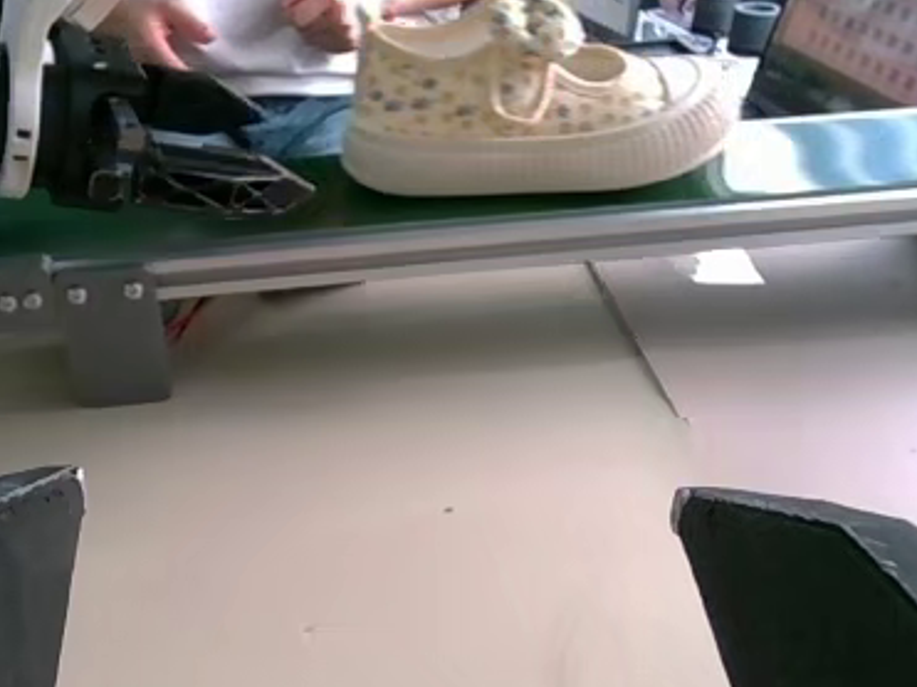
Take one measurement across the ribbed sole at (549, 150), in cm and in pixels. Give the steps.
Actual size ≈ 15.2 cm
Opposite edges: (350, 174), (733, 128)
Size in pixels = √((733 − 350)² + (174 − 128)²) = 386 px
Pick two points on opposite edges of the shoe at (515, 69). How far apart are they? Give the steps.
Actual size ≈ 14.5 cm
Opposite edges: (362, 69), (727, 69)
Size in pixels = 727 − 362 = 365 px
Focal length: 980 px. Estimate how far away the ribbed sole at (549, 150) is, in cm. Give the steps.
Depth = focal length × actual size ÷ size in pixels = 980 × 15.2 ÷ 386 = 38.6 cm
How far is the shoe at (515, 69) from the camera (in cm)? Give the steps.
Depth = focal length × actual size ÷ size in pixels = 980 × 14.5 ÷ 365 = 38.9 cm
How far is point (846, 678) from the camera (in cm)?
7.5
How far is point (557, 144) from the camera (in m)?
0.368
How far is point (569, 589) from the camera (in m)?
0.314
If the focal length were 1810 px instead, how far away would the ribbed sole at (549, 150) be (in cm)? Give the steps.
Depth = focal length × actual size ÷ size in pixels = 1810 × 15.2 ÷ 386 = 71.3 cm
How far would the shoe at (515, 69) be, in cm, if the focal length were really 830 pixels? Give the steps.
Depth = focal length × actual size ÷ size in pixels = 830 × 14.5 ÷ 365 = 33.0 cm
